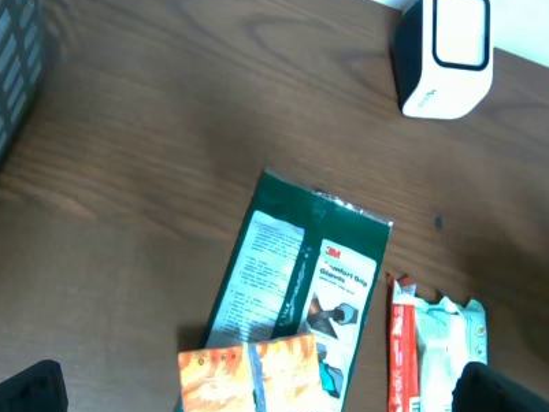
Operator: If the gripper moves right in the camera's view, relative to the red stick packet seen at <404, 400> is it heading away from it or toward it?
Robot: toward it
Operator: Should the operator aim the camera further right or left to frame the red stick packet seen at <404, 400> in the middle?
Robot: right
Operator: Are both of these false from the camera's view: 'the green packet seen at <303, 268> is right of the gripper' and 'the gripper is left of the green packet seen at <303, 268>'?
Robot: no
